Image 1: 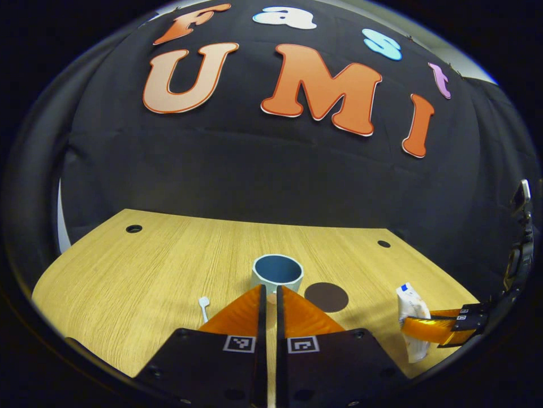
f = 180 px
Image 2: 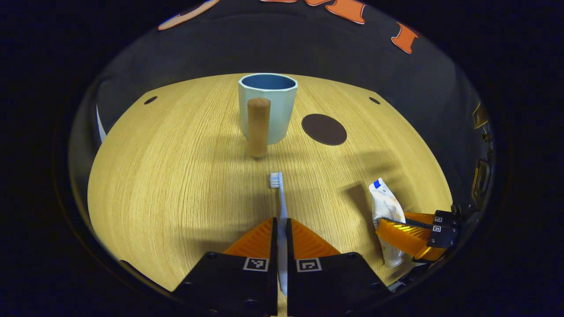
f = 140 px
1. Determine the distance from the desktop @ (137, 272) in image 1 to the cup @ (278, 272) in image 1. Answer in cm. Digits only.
32.1
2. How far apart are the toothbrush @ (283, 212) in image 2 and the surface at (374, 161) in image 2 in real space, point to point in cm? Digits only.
21.3
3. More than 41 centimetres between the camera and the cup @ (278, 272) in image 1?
No.
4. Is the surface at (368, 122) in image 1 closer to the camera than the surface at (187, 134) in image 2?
No.
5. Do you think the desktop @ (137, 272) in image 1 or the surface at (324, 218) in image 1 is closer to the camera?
desktop @ (137, 272) in image 1
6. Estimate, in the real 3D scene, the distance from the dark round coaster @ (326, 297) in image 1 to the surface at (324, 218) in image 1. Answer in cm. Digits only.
38.7
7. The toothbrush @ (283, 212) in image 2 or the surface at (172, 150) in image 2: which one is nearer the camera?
toothbrush @ (283, 212) in image 2
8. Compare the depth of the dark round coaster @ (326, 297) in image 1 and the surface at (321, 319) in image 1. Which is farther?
dark round coaster @ (326, 297) in image 1
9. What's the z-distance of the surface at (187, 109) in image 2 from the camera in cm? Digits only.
27.1
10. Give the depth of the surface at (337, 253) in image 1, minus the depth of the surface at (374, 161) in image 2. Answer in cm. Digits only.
29.1
